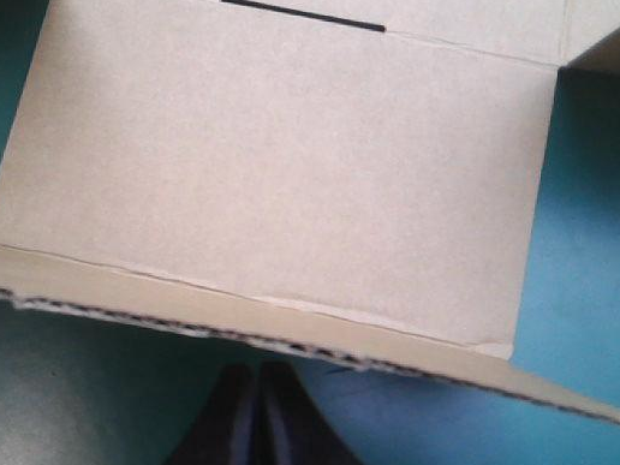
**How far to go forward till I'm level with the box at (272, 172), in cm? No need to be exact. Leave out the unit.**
10

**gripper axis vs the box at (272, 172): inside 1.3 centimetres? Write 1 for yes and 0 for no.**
0

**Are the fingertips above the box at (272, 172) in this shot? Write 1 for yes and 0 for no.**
0

